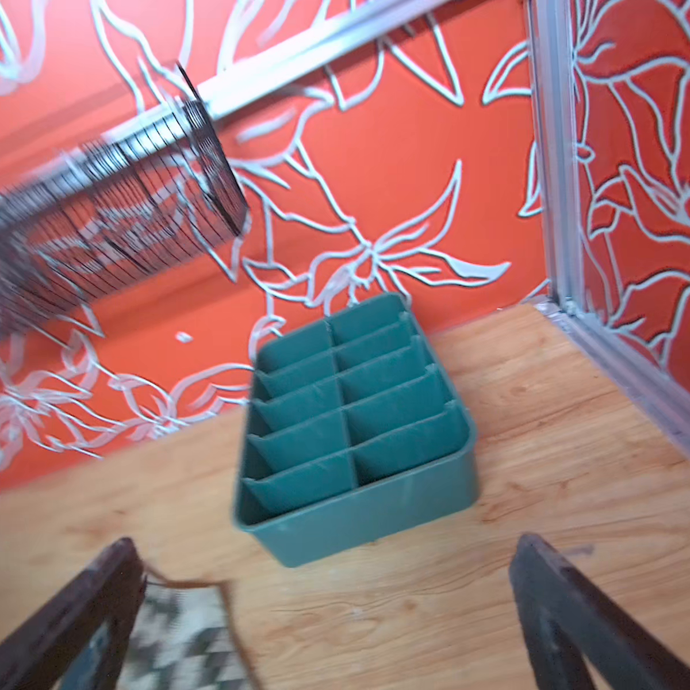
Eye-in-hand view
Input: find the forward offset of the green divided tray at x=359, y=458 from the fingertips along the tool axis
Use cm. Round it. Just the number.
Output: 23
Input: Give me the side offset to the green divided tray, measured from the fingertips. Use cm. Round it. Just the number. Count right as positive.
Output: 3
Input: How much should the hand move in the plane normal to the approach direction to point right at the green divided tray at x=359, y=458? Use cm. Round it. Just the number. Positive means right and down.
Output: [3, 19]
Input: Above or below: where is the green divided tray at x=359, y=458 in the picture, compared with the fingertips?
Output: above
